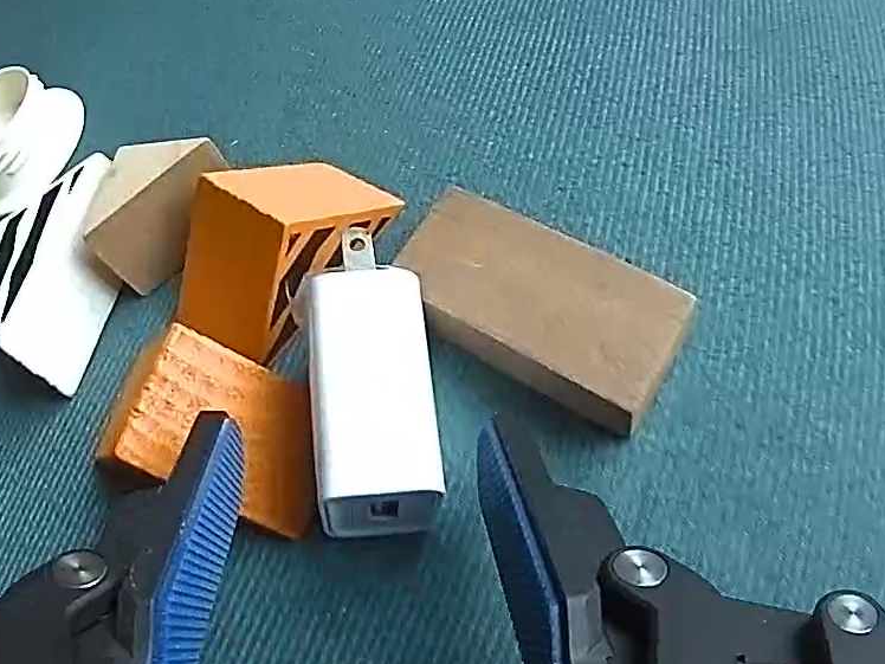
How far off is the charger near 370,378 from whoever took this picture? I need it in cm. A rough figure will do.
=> Its depth is about 12 cm.
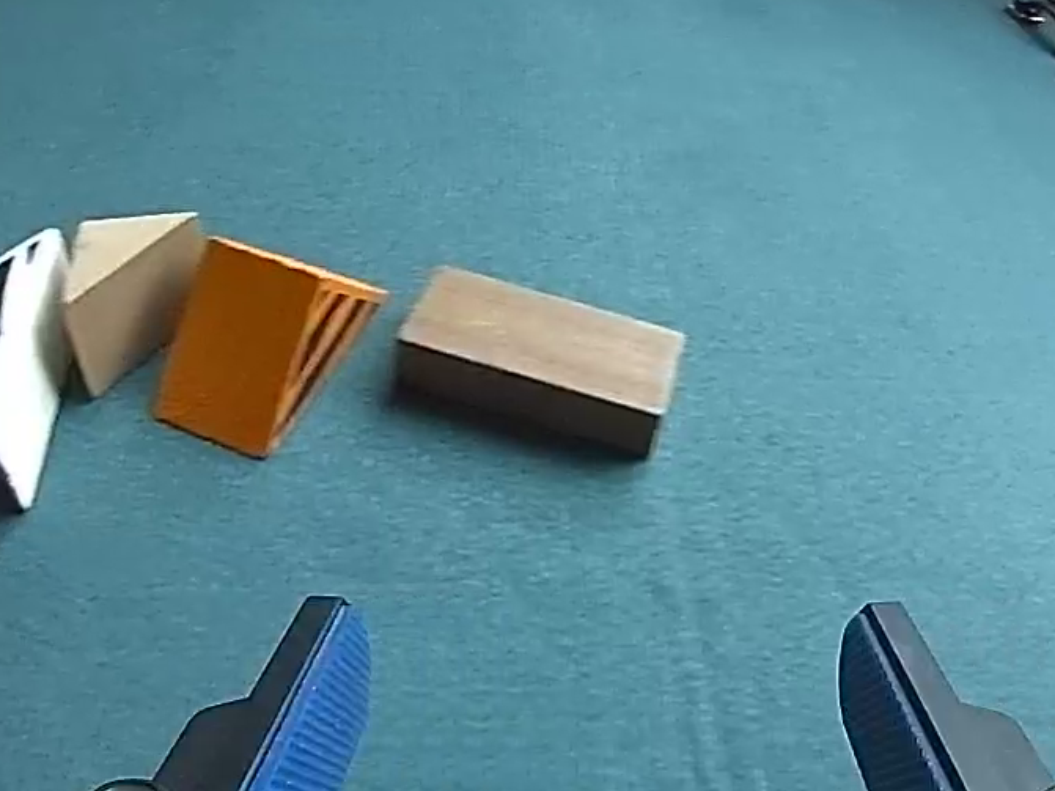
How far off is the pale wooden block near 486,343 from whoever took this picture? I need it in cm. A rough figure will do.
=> Its depth is about 21 cm.
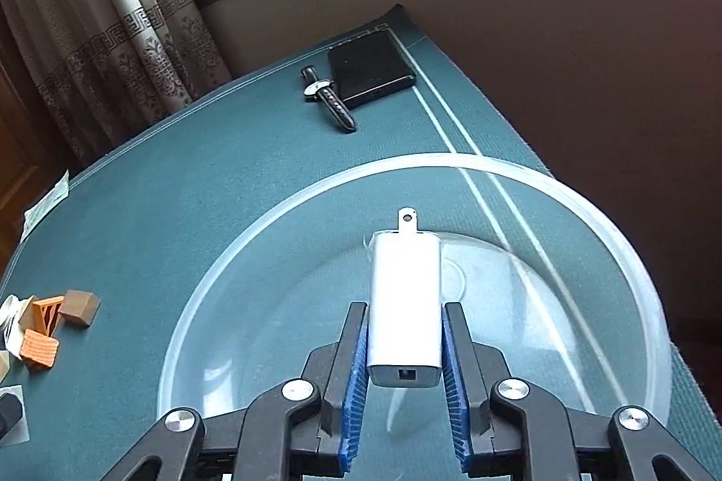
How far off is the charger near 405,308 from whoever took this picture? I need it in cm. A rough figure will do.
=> Its depth is about 11 cm.
